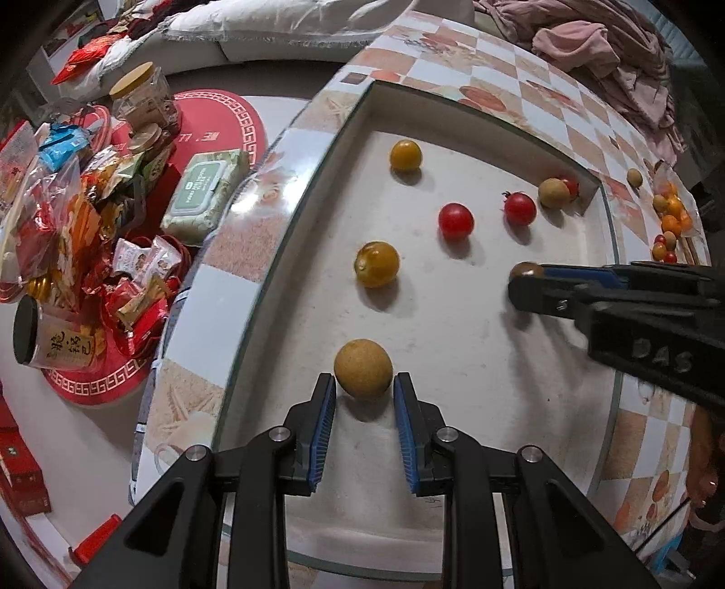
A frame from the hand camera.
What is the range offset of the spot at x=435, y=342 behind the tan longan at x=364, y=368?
roughly 0.032 meters

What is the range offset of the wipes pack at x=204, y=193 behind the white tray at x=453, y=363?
roughly 0.169 meters

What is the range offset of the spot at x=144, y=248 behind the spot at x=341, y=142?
roughly 0.155 meters

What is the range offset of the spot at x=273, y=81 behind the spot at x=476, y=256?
roughly 0.770 meters

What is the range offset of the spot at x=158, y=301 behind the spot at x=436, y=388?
roughly 0.147 meters

